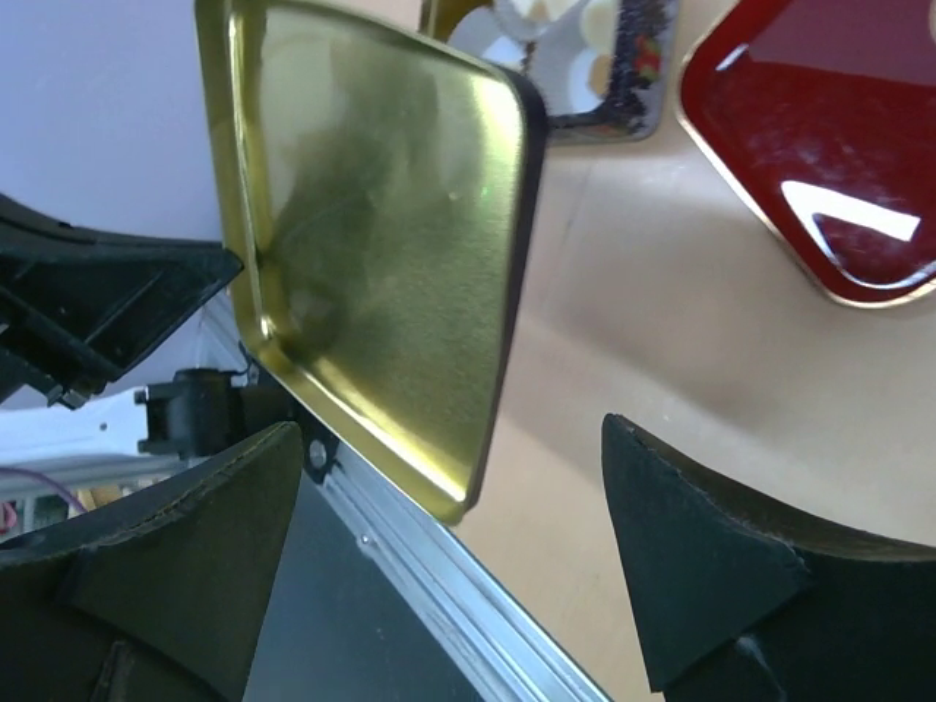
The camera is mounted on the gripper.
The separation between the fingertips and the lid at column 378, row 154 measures 11.9 centimetres.
